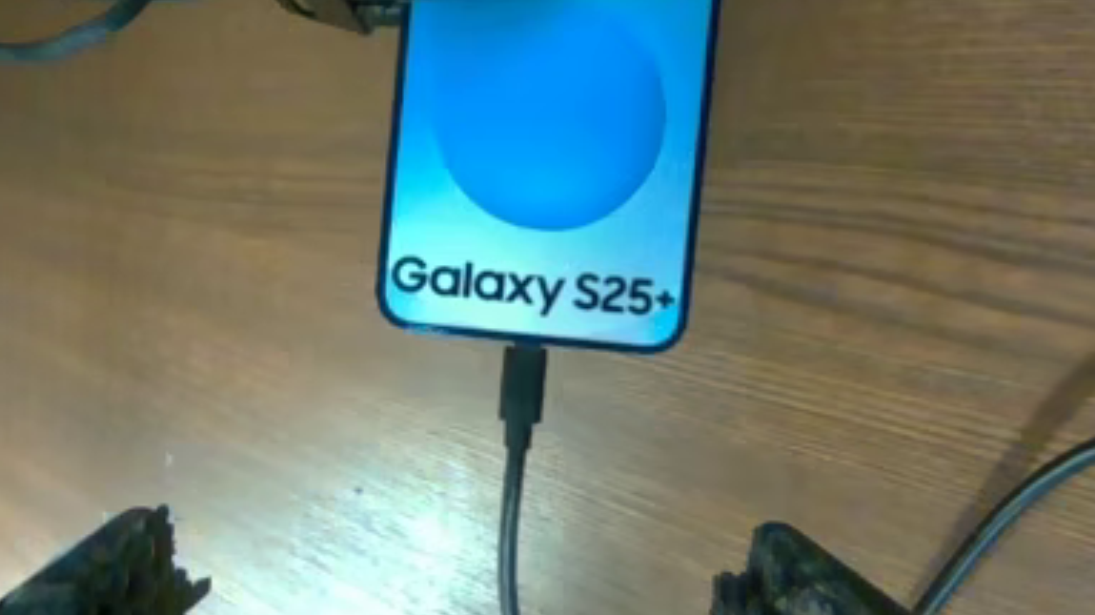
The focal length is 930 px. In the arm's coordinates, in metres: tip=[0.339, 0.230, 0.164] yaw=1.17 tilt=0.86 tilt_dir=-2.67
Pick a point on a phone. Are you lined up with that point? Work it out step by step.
Phone: pixel (558, 72)
Where the gripper would land, going straight down: (946, 411)
Offset right in the picture ≈ -0.069 m
Offset up in the picture ≈ 0.083 m
Picture right, in the arm's axes = (cos(yaw), sin(yaw)) = (cos(1.17), sin(1.17)) = (0.390, 0.921)
Picture up, in the arm's axes = (-sin(yaw), cos(yaw)) = (-0.921, 0.390)
Move = offset right × picture right + offset up × picture up = -0.069 × (0.390, 0.921) + 0.083 × (-0.921, 0.390) = (-0.103, -0.031) m
Target = tip + move = (0.339, 0.230) + (-0.103, -0.031) = (0.236, 0.199) m
Distance to move = √((-0.103)² + (-0.031)²) = 0.108 m
Lined up (within 0.02 m)? 0.108 ≥ 0.02, so no
